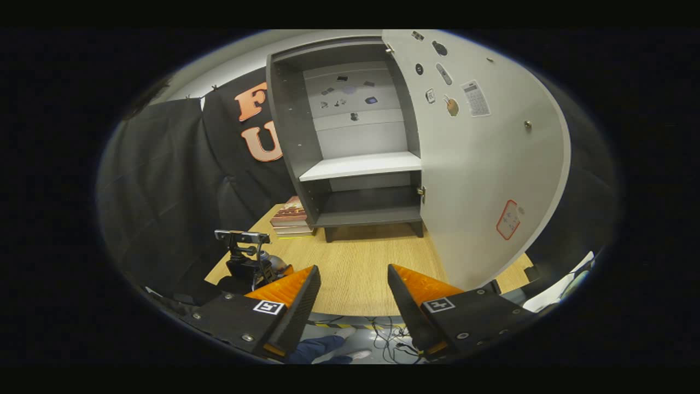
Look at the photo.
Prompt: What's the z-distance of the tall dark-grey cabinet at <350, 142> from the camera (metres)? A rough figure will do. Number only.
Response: 0.85

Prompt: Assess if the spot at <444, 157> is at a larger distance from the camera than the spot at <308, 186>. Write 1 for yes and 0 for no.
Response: 0

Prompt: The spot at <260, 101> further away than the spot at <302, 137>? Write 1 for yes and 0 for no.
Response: 1

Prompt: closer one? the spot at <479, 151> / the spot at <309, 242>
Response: spot at <479, 151>

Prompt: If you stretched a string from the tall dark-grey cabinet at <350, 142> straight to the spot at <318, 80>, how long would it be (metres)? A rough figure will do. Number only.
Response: 0.42

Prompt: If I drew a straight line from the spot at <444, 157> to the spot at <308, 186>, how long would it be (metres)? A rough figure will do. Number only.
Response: 0.50

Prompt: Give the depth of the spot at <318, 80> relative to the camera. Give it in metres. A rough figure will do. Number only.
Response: 0.65

